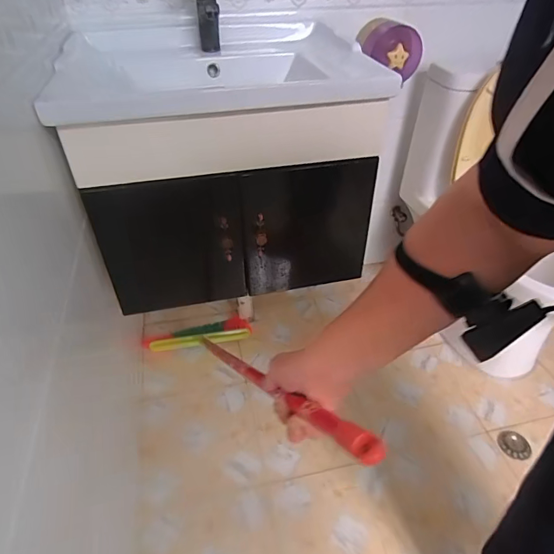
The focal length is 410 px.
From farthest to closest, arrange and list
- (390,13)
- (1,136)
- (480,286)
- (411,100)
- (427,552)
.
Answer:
(411,100)
(390,13)
(427,552)
(1,136)
(480,286)

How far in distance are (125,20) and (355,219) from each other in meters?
0.967

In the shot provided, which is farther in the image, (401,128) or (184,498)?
(401,128)

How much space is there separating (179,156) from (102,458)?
71.8 cm

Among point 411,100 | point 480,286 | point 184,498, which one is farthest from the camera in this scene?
point 411,100

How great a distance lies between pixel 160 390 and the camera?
3.715ft

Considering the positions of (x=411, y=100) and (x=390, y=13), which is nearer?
(x=390, y=13)

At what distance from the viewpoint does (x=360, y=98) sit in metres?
0.733

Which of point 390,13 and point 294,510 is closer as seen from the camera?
point 294,510

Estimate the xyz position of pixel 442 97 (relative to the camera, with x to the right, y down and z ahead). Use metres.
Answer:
(0.435, -0.471, 1.066)

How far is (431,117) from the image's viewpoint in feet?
3.655

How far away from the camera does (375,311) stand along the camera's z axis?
1.260 ft

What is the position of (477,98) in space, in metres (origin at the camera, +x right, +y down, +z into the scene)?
(0.495, -0.440, 1.004)

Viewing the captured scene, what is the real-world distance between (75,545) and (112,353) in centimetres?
43.8

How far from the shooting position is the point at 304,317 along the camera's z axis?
4.781ft

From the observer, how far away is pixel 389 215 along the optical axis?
1484mm

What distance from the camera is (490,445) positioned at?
1.057 meters

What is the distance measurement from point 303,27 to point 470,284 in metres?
0.897

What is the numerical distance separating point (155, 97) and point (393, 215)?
1023 millimetres

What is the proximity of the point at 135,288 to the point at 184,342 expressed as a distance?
344mm

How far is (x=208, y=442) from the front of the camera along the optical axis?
1048 mm

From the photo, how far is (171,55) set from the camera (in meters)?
0.924

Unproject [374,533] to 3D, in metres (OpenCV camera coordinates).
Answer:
(0.208, 0.544, 0.882)
